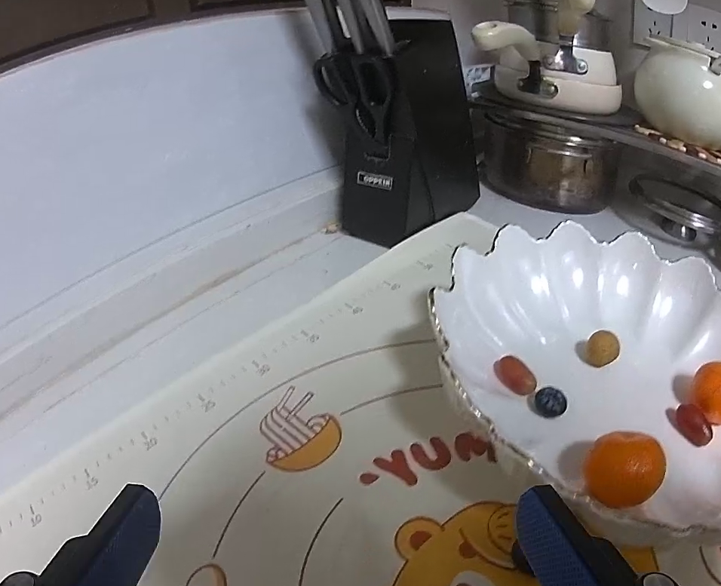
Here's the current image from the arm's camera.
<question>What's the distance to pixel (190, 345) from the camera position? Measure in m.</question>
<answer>0.362</answer>
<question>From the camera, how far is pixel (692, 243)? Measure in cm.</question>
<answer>51.8</answer>
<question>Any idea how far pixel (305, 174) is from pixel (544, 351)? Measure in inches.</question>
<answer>12.4</answer>
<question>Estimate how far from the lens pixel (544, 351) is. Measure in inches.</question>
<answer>12.8</answer>
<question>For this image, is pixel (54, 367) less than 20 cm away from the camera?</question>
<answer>No.</answer>
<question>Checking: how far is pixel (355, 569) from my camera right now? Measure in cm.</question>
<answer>20.5</answer>
